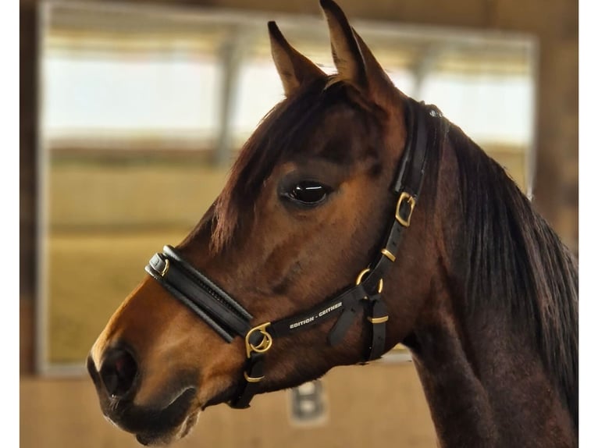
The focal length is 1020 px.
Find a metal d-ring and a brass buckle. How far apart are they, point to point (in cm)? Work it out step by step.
Metal d-ring: pixel (262, 343), depth ~ 135.6 cm
Brass buckle: pixel (411, 206), depth ~ 137.8 cm
Gap across the image ~ 27.2 cm
Depth gap = 137.8 - 135.6 = 2.2 cm
Distance = sqrt(gap across the image**2 + depth gap**2) = sqrt(27.2**2 + 2.2**2) = 27.3 cm
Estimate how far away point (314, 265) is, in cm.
136.2
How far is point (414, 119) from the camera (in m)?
1.41
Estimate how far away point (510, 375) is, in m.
1.42
